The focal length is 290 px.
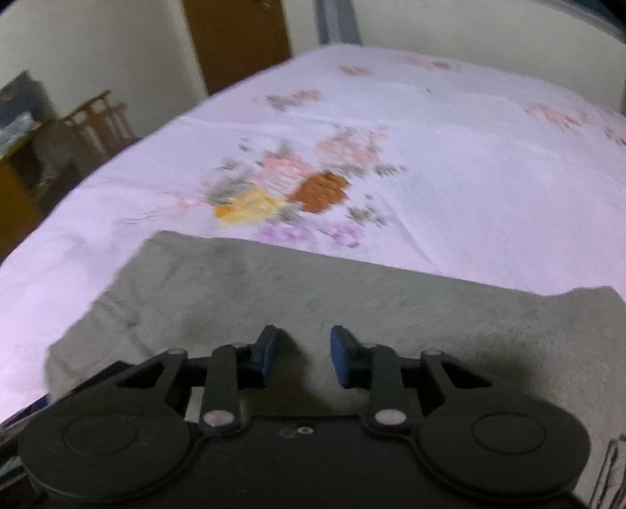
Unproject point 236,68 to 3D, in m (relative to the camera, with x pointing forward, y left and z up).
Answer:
(1.616, 0.495, 1.380)

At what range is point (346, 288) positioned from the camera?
0.463 feet

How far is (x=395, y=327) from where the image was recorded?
124mm

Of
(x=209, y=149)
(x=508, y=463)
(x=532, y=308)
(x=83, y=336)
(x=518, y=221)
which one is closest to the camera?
(x=508, y=463)

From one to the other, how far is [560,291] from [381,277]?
5.43 inches

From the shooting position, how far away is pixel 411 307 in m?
0.129

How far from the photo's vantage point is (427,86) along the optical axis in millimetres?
467

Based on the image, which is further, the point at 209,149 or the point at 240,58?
the point at 240,58

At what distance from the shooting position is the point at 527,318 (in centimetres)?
11.0

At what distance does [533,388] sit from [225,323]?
150 millimetres

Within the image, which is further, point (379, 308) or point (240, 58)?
point (240, 58)

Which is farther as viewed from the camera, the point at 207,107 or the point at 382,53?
the point at 382,53

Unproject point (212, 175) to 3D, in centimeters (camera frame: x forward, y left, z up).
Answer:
(31.7, 11.3, 11.0)

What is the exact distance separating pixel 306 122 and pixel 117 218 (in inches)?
11.20

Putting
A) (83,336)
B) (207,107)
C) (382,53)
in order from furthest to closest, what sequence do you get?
(382,53) → (207,107) → (83,336)

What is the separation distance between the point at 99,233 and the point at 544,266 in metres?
0.430

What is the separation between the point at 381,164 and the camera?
28.2cm

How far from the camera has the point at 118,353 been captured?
0.135 metres

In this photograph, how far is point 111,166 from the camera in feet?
1.307

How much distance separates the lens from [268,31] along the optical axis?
4.361 ft

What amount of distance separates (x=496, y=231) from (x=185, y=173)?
346 millimetres

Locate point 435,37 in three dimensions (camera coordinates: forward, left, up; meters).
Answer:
(0.997, -0.624, 1.150)

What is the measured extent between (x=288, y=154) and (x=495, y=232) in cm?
24.0
